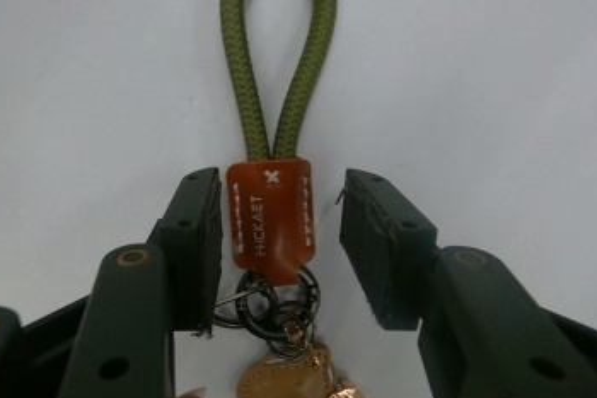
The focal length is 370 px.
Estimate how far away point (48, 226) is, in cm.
11.9
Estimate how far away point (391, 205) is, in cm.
8.2
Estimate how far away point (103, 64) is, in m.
0.11
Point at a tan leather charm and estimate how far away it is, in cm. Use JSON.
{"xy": [282, 385], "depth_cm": 12.6}
